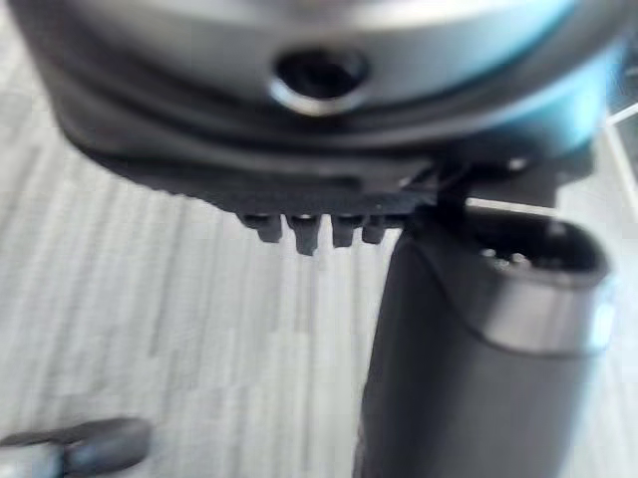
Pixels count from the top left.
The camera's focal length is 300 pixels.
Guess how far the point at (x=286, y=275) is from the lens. 0.602 m
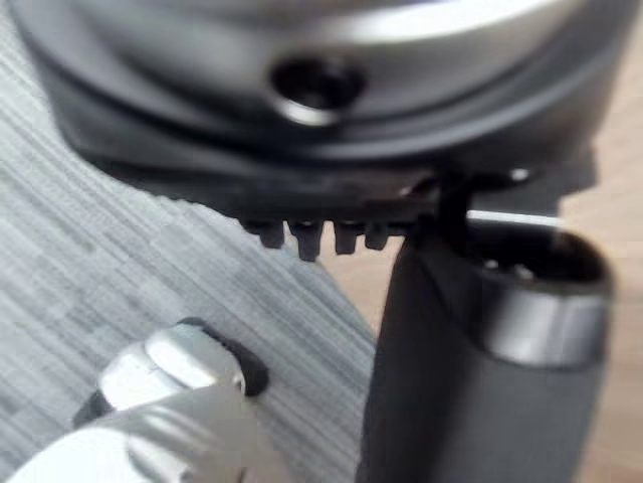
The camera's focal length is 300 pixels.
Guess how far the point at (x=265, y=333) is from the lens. 0.547 m
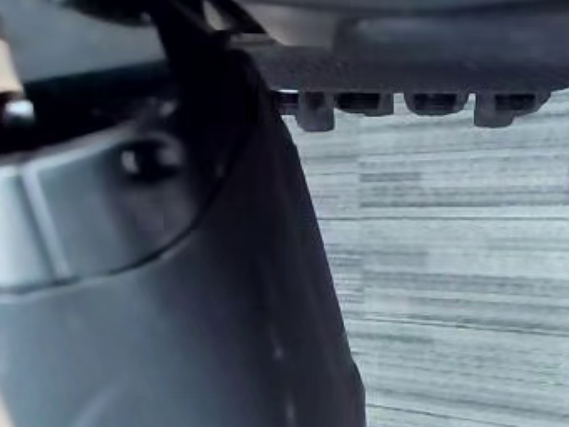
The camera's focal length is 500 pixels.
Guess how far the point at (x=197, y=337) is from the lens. 0.057 m
